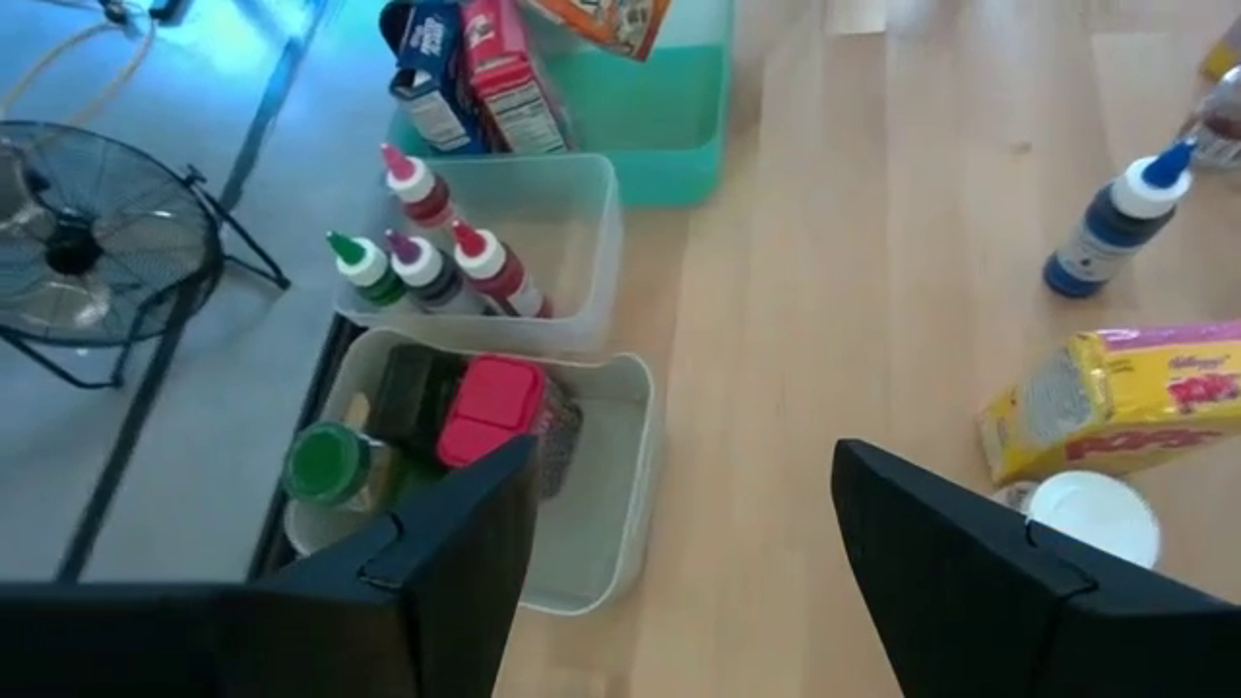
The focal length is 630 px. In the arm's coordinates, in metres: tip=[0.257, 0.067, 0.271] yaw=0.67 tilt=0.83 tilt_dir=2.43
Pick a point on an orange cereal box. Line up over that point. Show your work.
Orange cereal box: pixel (1127, 398)
Going straight down, the gripper lands at: (743, 603)
Offset right in the picture: about 0.159 m
Offset up in the picture: about 0.060 m
Picture right, in the arm's axes = (cos(yaw), sin(yaw)) = (cos(0.67), sin(0.67)) = (0.784, 0.621)
Picture up, in the arm's axes = (-sin(yaw), cos(yaw)) = (-0.621, 0.784)
Move = offset right * picture right + offset up * picture up = 0.159 * (0.784, 0.621) + 0.060 * (-0.621, 0.784) = (0.087, 0.146) m
Goal = tip + move = (0.257, 0.067) + (0.087, 0.146) = (0.344, 0.213) m
Length of the move = sqrt(0.087^2 + 0.146^2) = 0.170 m
Lined up before the move (within 0.02 m)? 0.170 >= 0.02, so no
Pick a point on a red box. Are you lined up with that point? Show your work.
Red box: pixel (510, 86)
Going straight down, the gripper lands at: (743, 603)
Offset right in the picture: about -0.120 m
Offset up in the picture: about 0.307 m
Picture right, in the arm's axes = (cos(yaw), sin(yaw)) = (cos(0.67), sin(0.67)) = (0.784, 0.621)
Picture up, in the arm's axes = (-sin(yaw), cos(yaw)) = (-0.621, 0.784)
Move = offset right * picture right + offset up * picture up = -0.120 * (0.784, 0.621) + 0.307 * (-0.621, 0.784) = (-0.285, 0.166) m
Goal = tip + move = (0.257, 0.067) + (-0.285, 0.166) = (-0.028, 0.233) m
Length of the move = sqrt((-0.285)^2 + 0.166^2) = 0.330 m
Lined up (within 0.02 m)? 0.330 >= 0.02, so no
